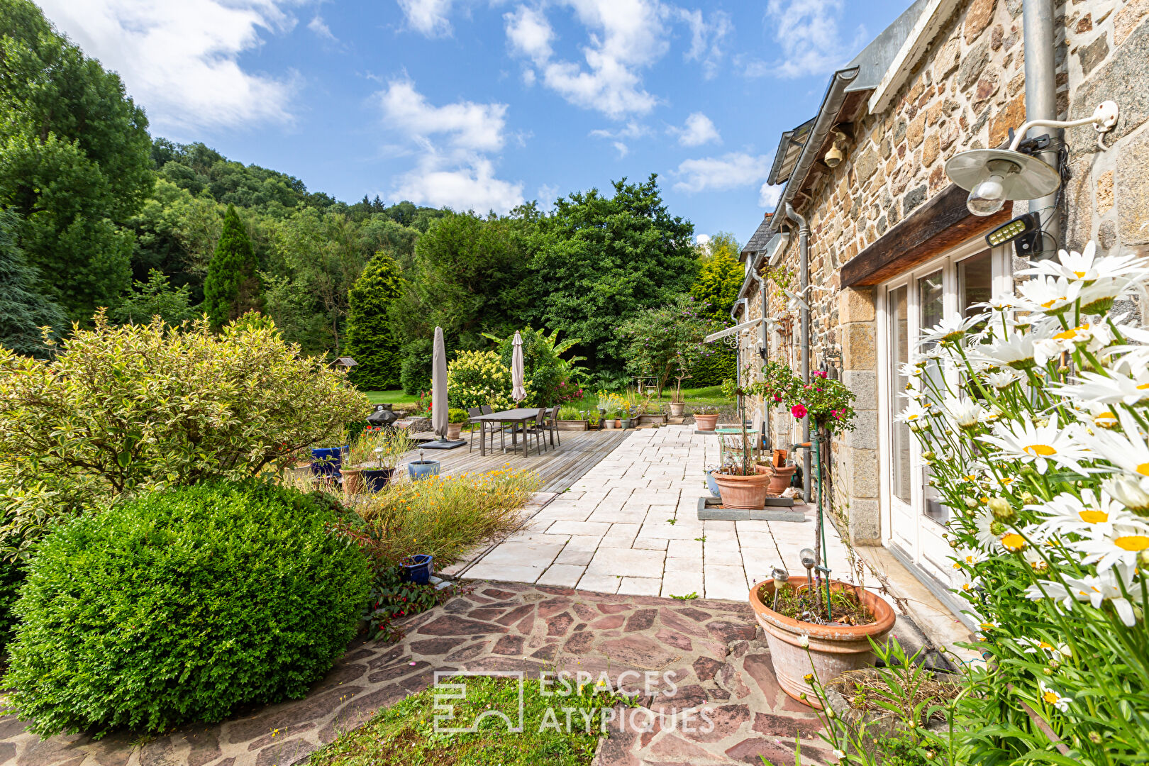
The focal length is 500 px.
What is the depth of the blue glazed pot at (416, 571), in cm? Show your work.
Opposite edges: (399, 567), (433, 567)
Real size ≈ 23.2 cm
Apparent size = 433 − 399 = 34 px
Distance from the camera = focal length × real size / apparent size = 500 × 23.2 / 34 = 341.2 cm
